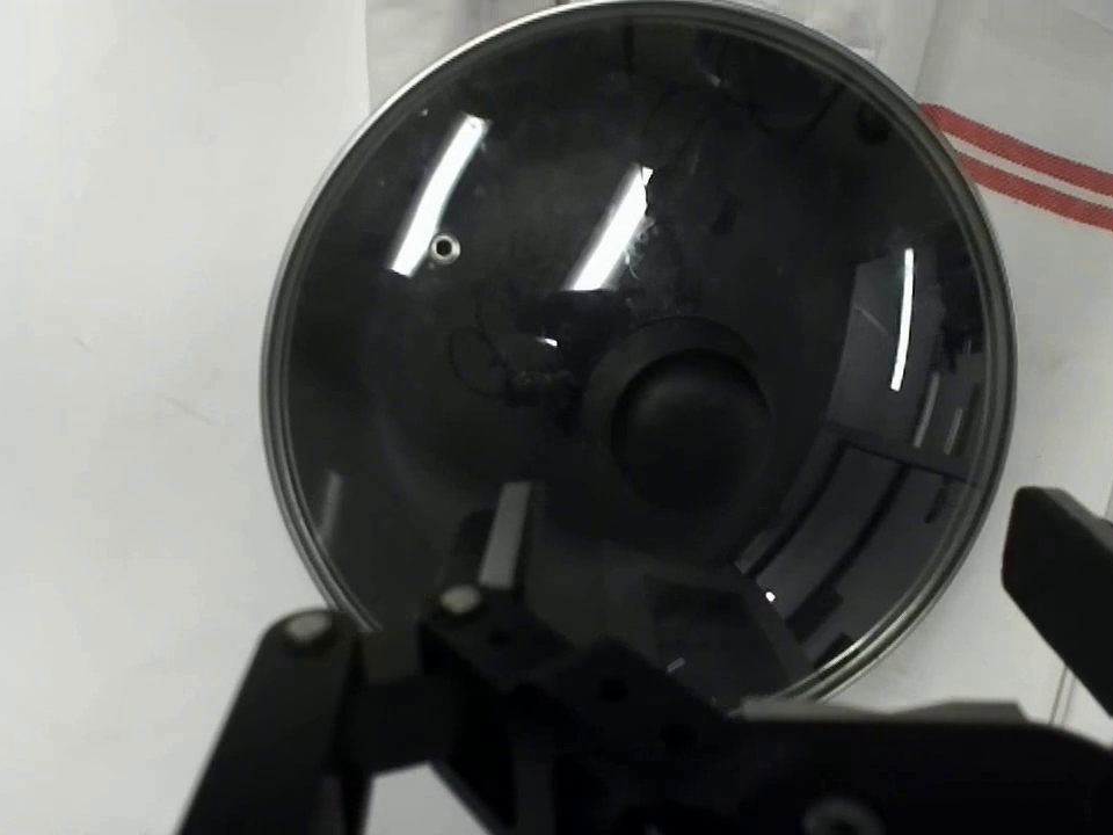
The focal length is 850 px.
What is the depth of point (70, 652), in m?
0.380
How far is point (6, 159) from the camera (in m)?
0.339
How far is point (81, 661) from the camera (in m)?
0.382
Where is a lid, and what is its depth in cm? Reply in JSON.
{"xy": [642, 314], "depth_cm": 26.2}
